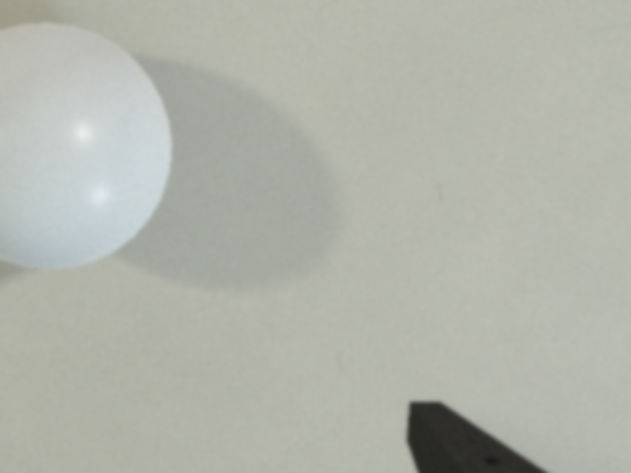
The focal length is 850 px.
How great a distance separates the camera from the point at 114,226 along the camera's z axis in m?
0.190

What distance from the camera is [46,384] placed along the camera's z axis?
0.253 m

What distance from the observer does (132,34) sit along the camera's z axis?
22.4 cm

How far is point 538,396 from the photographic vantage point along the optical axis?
0.272 metres

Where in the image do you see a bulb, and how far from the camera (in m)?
(0,130), 0.172 m

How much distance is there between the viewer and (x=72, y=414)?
0.257 m

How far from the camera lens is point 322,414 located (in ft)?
0.874
